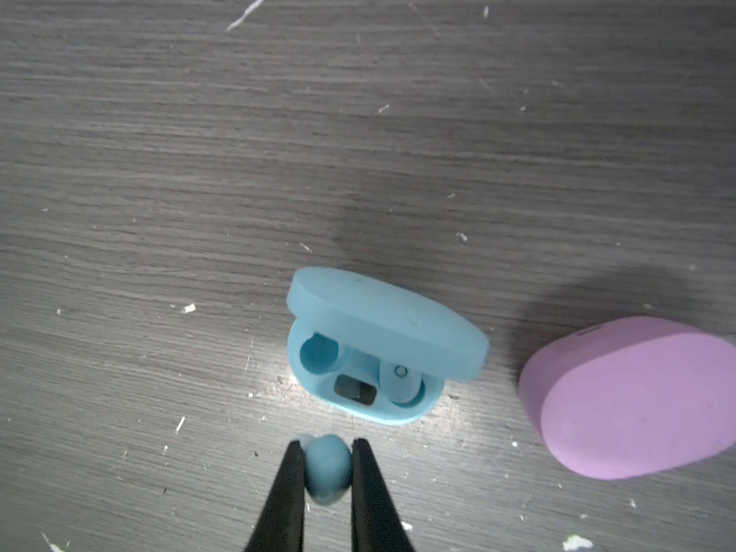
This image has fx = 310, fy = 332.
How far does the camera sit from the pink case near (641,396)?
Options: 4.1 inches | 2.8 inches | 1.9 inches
4.1 inches

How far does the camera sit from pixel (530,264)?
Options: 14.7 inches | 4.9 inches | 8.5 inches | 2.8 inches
4.9 inches

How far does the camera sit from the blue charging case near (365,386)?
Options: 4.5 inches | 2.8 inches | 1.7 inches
4.5 inches

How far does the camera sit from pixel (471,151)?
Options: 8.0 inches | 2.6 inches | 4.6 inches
4.6 inches

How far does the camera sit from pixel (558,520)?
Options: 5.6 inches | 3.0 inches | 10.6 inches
5.6 inches

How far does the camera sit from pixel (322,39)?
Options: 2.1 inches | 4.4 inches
4.4 inches

